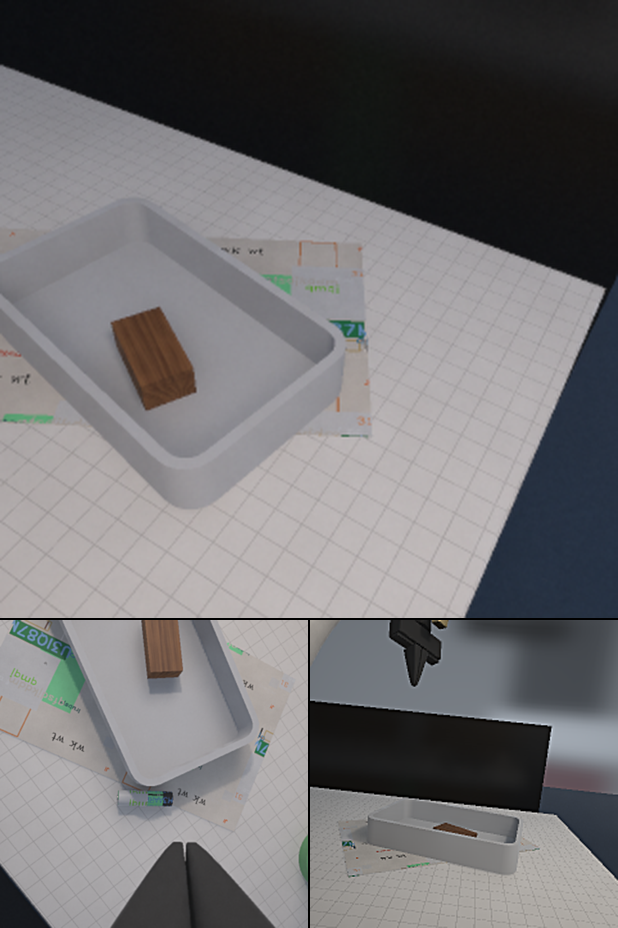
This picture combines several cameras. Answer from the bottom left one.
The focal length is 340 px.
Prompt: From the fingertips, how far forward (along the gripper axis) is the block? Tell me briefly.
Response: About 302 millimeters, forward only.

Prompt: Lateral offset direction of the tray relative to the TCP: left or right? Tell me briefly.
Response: Left, that's it.

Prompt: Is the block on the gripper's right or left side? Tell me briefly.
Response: My answer: left.

